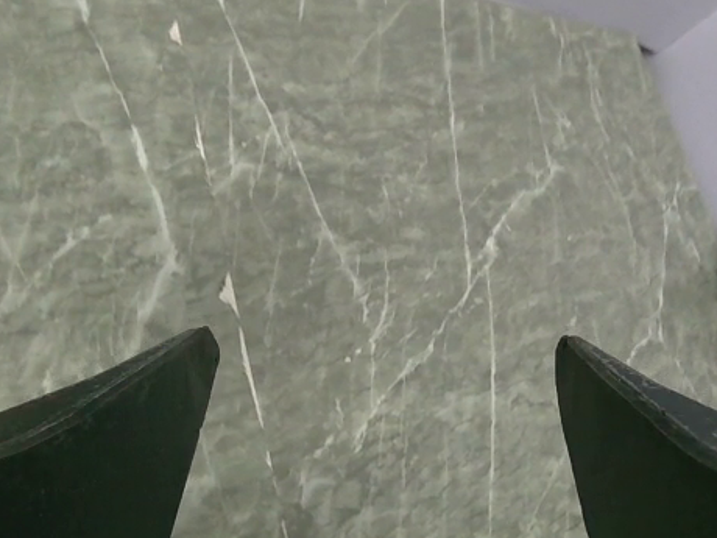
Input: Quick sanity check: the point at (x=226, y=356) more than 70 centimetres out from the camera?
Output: no
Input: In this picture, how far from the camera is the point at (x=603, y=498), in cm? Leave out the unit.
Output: 11
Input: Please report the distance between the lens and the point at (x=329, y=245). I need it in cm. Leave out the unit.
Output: 44
